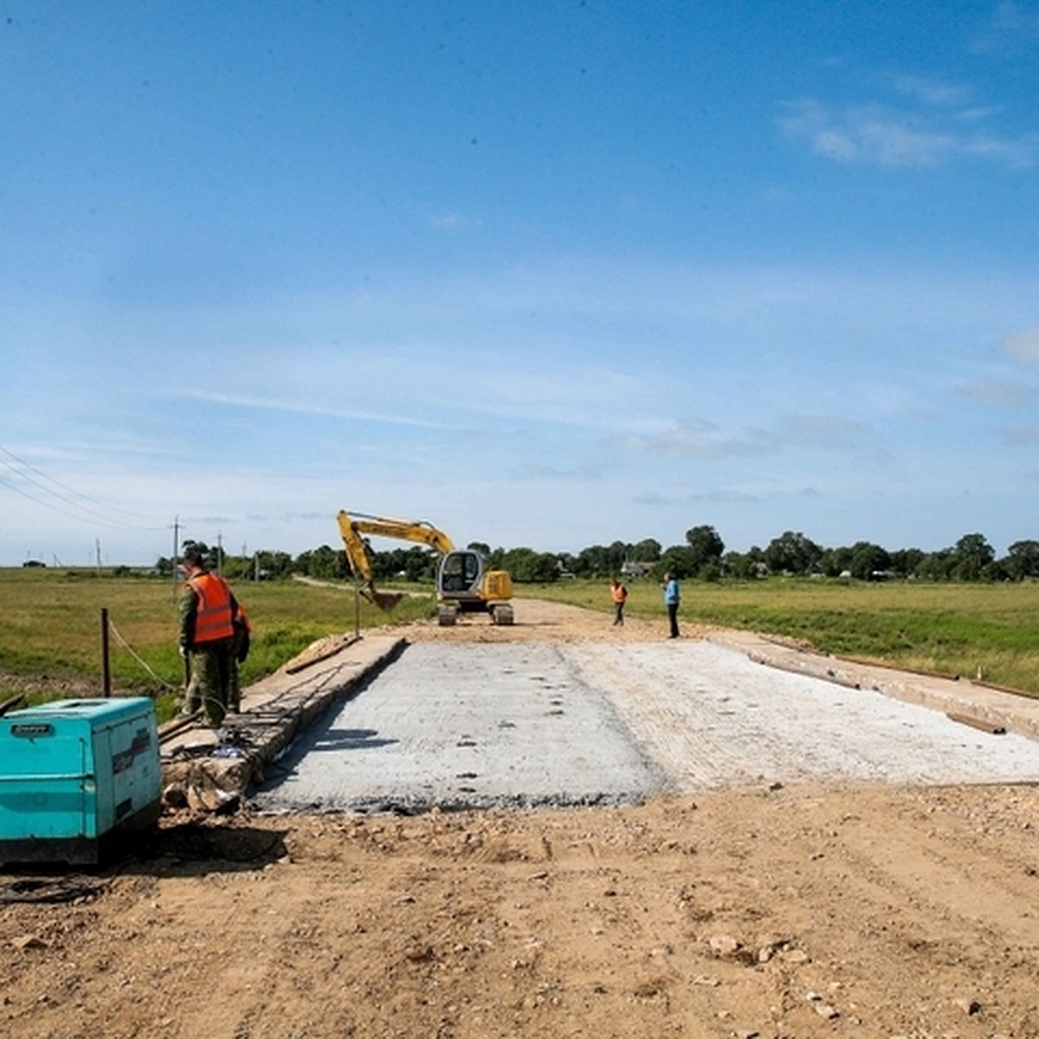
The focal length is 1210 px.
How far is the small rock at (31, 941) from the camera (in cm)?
494.9
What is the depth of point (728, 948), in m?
4.95
